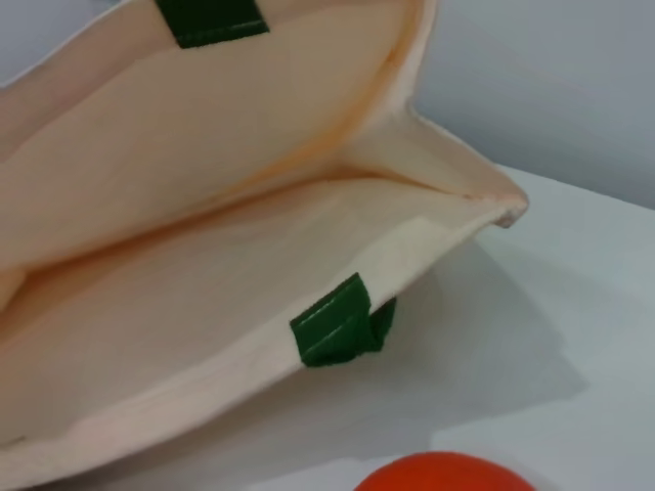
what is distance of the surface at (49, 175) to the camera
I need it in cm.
28.4 centimeters
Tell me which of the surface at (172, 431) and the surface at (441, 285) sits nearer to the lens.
the surface at (172, 431)
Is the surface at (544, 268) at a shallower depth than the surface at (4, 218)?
no
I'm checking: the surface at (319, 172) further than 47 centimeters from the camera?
no
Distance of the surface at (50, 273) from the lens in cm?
35.3 centimeters
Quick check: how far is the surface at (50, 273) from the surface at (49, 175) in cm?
9.0 centimeters
